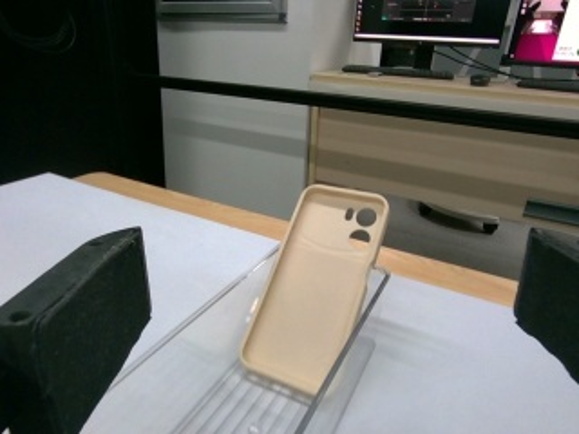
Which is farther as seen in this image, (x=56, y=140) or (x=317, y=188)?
(x=56, y=140)

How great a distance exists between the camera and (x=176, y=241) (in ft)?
1.63

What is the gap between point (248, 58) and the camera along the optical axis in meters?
1.53

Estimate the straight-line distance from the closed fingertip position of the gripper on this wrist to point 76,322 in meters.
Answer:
0.07

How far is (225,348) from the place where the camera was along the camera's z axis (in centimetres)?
30.7

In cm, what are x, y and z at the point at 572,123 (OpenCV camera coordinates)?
(65.3, -21.5, 88.8)

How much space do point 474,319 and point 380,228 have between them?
14.6 cm

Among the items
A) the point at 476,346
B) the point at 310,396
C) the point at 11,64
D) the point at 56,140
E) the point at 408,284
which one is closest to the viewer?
the point at 310,396

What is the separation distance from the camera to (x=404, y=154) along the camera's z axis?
4.668ft

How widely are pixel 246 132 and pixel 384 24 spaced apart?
2.434 ft

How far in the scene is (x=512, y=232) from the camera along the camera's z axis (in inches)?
76.17

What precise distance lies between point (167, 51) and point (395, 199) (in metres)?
1.42

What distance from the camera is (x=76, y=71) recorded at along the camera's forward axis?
1.49 meters

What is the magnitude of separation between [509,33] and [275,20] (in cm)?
88.3

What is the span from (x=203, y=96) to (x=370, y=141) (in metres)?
0.76

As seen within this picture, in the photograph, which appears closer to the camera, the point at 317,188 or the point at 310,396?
the point at 310,396

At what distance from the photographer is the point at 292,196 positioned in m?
1.69

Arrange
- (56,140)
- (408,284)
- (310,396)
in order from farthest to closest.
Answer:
(56,140), (408,284), (310,396)

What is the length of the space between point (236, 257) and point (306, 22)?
1186 millimetres

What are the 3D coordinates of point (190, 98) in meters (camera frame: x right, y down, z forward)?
(-0.438, -0.528, 1.754)

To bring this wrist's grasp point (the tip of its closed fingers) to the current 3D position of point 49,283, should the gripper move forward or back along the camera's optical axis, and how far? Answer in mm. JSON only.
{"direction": "back", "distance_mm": 45}

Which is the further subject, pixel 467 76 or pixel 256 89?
pixel 467 76

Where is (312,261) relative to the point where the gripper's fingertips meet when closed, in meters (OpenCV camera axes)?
(0.009, 0.031, 0.218)

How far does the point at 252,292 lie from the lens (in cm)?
31.9

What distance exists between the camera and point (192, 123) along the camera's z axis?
1795 mm

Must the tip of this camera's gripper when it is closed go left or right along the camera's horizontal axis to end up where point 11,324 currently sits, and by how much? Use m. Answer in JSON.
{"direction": "left", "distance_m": 0.050}

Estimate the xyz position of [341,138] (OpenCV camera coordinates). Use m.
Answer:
(0.201, -0.305, 1.519)
